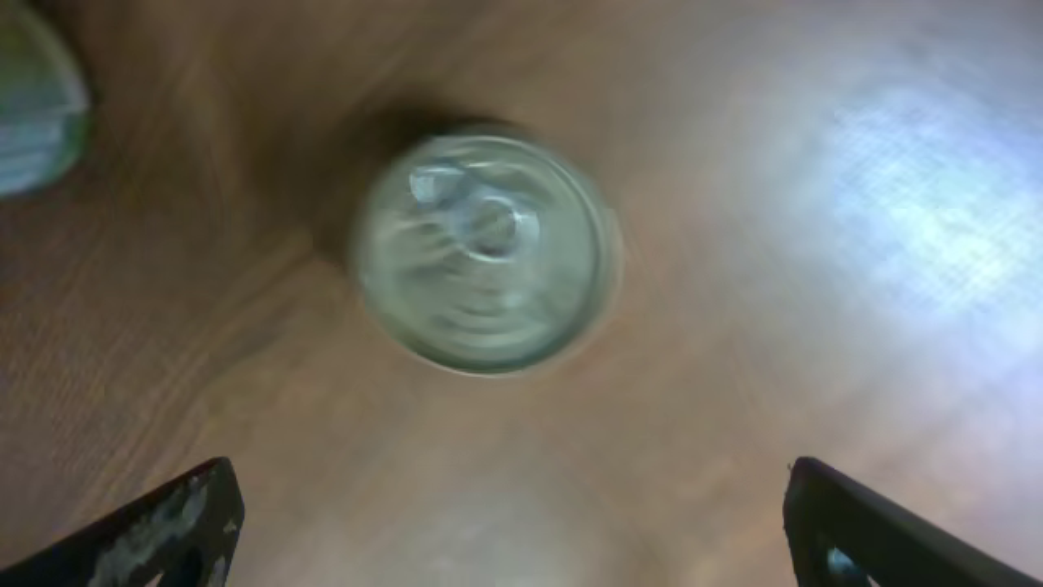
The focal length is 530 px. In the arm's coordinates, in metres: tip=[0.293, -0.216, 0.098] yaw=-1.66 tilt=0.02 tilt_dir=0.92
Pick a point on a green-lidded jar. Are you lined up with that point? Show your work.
Green-lidded jar: at (486, 251)
Going straight down, the gripper lands at: (522, 305)
Offset right in the image ≈ -0.011 m
Offset up in the image ≈ 0.017 m
Image right, in the arm's axes = (cos(yaw), sin(yaw)) = (cos(-1.66), sin(-1.66)) = (-0.089, -0.996)
Image up, in the arm's axes = (-sin(yaw), cos(yaw)) = (0.996, -0.089)
Move = offset right × image right + offset up × image up = -0.011 × (-0.089, -0.996) + 0.017 × (0.996, -0.089) = (0.018, 0.009) m
Goal = tip + move = (0.293, -0.216) + (0.018, 0.009) = (0.311, -0.207) m
Length of the move = √(0.018² + 0.009²) = 0.02012 m
Lined up (within 0.02 m)? 0.02012 ≥ 0.02, so no
